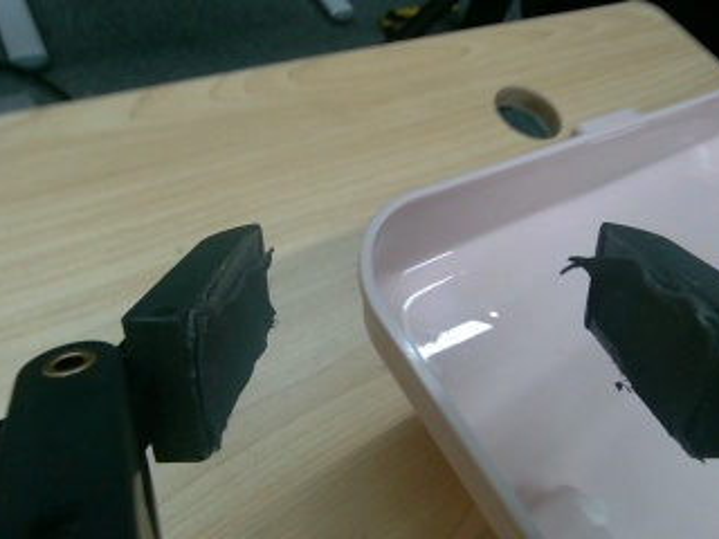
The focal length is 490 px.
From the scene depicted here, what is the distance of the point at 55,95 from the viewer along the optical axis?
1095 mm

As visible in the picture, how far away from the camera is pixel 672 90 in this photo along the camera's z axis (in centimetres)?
37.7

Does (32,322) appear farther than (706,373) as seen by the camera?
Yes

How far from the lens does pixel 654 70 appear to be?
386 millimetres

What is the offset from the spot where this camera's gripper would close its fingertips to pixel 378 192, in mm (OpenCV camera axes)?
(-3, -37, 153)

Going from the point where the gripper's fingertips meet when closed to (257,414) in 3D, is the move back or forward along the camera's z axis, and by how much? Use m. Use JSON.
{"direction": "forward", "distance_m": 0.084}

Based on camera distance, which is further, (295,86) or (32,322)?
(295,86)

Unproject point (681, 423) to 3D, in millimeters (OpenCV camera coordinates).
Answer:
(52, 25, 74)

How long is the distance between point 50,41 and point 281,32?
538 mm

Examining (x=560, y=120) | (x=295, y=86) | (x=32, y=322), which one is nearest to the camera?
(x=32, y=322)

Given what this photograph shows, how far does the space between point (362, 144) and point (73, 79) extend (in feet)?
3.658

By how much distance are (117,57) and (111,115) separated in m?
1.111

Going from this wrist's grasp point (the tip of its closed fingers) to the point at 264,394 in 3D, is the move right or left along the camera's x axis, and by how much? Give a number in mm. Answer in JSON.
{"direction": "left", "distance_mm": 50}

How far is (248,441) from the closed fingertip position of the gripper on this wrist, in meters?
0.118

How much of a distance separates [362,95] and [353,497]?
0.222 meters

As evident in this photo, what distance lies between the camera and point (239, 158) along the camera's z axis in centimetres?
25.3

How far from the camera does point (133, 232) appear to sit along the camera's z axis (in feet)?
0.723

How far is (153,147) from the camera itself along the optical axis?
24.6 centimetres

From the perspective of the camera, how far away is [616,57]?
1.259 feet

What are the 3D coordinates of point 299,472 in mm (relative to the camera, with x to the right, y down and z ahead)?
(-22, 75, 183)

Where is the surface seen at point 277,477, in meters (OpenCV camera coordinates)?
(-0.030, 0.076, 0.181)

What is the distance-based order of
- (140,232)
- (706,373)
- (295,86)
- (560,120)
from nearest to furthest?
1. (706,373)
2. (140,232)
3. (295,86)
4. (560,120)

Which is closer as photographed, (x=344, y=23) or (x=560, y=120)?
(x=560, y=120)

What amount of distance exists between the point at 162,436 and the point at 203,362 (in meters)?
0.014

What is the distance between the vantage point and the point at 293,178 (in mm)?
253

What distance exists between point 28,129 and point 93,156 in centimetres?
3.1

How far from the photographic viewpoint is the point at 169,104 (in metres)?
0.262
